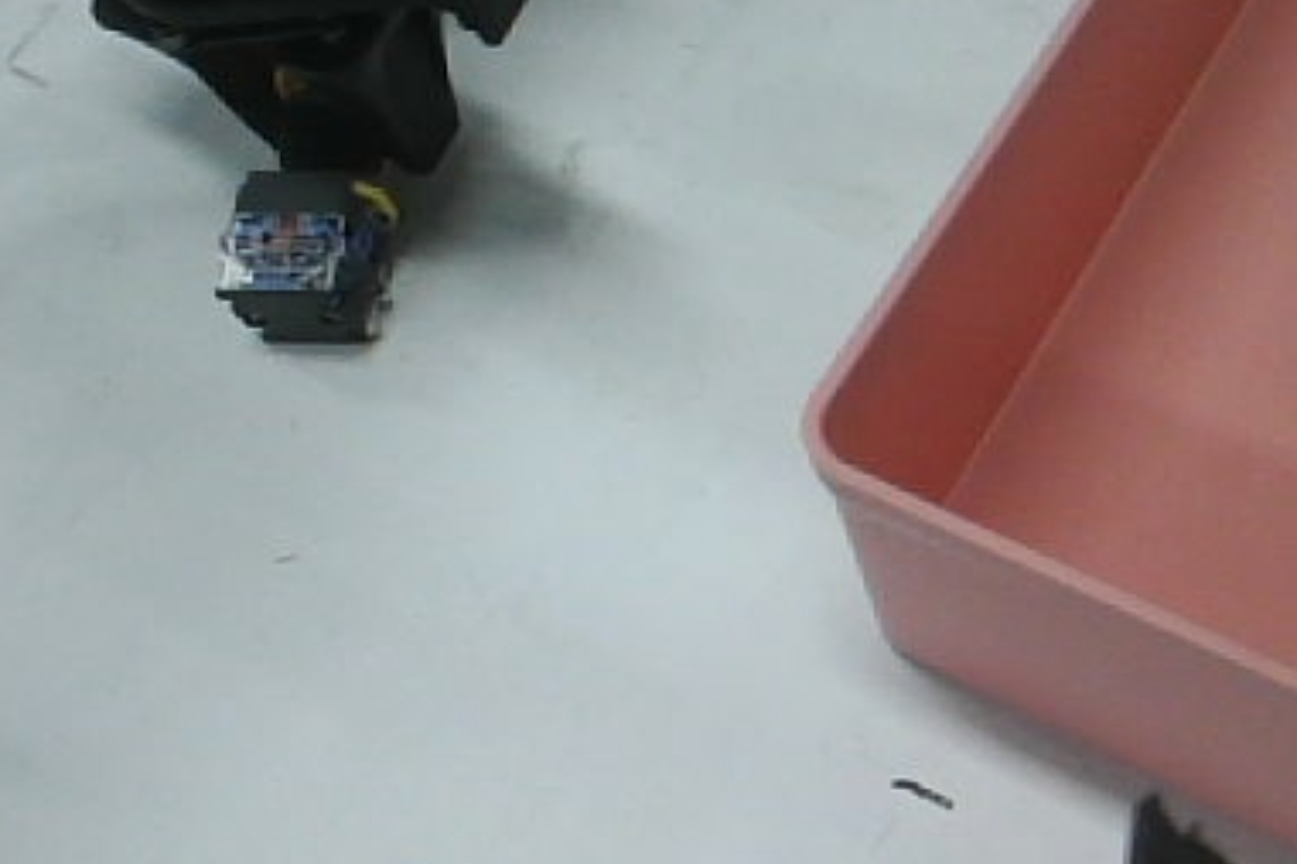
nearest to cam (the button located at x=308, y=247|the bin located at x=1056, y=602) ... The bin.
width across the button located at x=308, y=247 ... 4.4 cm.
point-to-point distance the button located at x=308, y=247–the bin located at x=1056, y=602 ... 24.1 cm.
